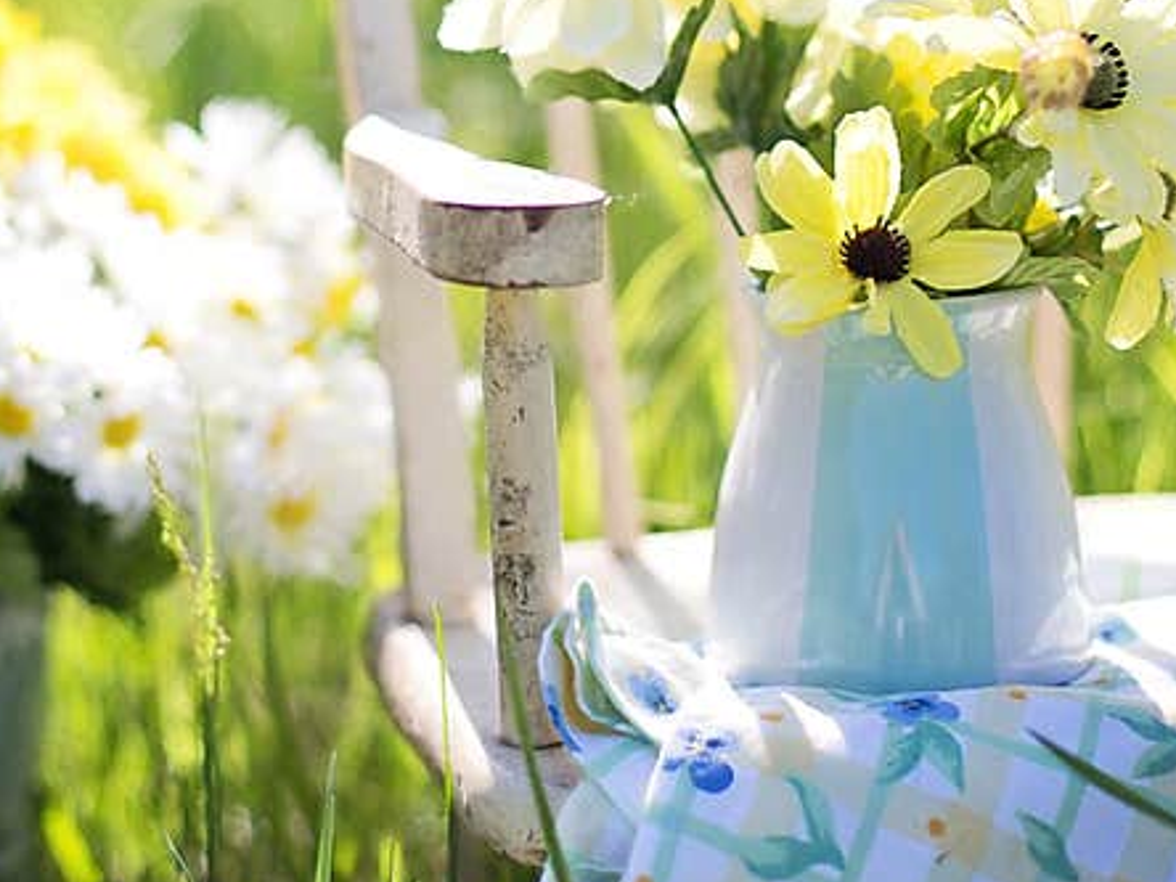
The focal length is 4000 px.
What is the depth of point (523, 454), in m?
1.176
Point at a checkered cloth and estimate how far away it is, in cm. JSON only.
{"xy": [989, 766], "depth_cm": 116.4}
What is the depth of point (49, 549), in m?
1.452
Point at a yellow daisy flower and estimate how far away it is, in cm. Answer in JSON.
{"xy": [875, 242], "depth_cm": 115.7}
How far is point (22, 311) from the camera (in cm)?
138.3
